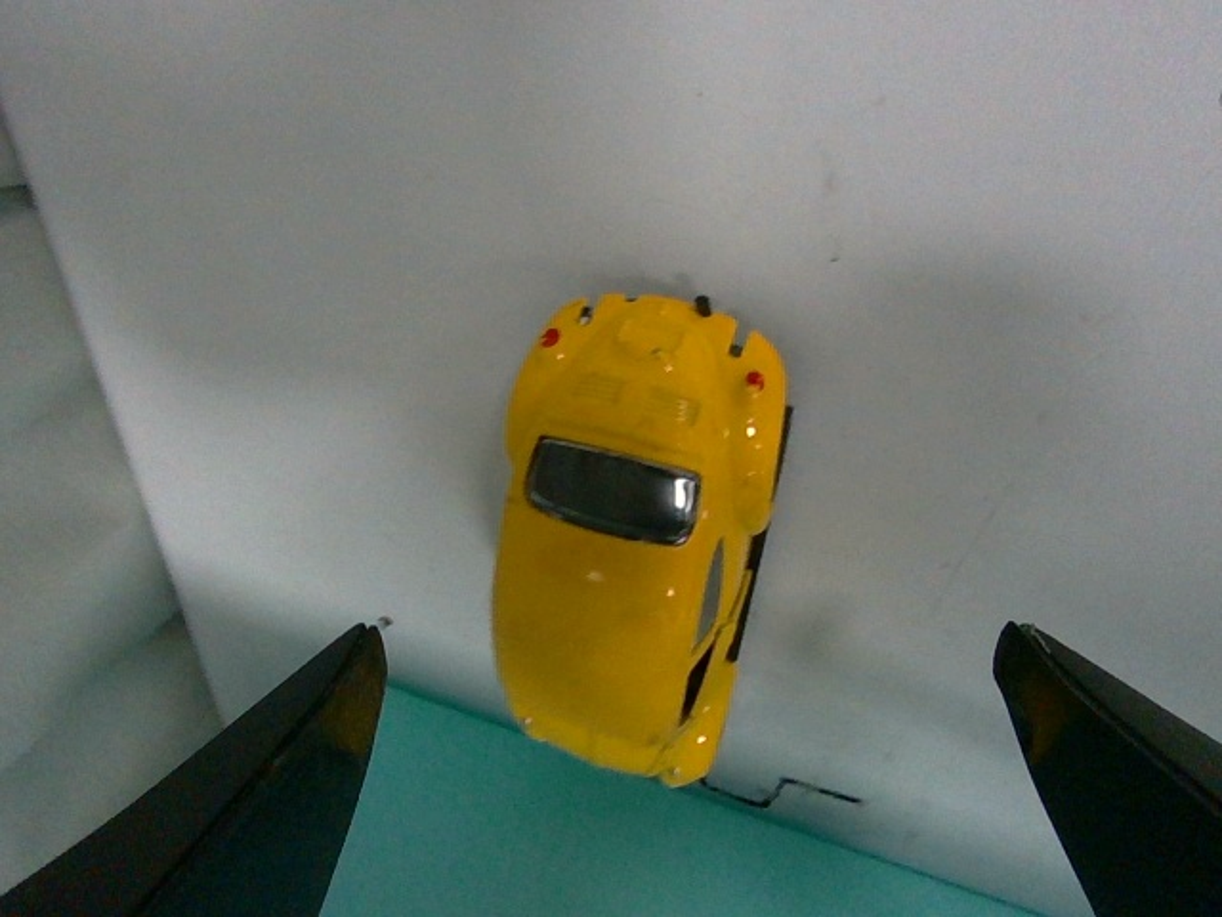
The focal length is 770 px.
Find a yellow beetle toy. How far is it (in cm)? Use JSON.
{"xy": [634, 533], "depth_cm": 10.5}
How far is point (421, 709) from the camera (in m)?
0.206
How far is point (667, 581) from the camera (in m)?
0.106
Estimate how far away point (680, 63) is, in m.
0.107
